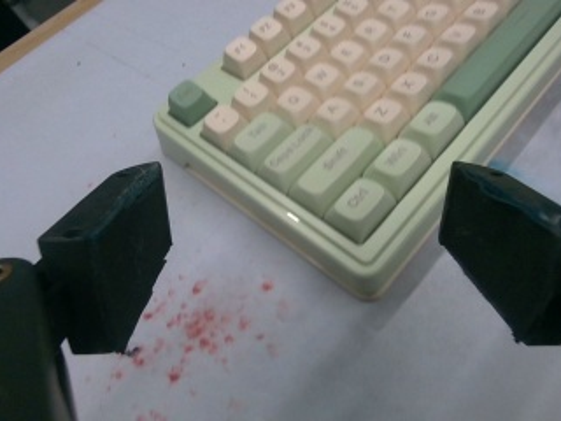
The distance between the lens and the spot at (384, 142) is 15 centimeters.
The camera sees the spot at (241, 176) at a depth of 16 centimeters.
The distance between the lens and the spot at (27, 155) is 26 centimeters.
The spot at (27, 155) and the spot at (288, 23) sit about 20 centimeters from each other.
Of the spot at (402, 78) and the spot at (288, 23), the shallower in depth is the spot at (402, 78).
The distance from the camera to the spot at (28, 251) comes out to 21 centimeters.
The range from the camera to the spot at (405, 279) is 15 centimeters.
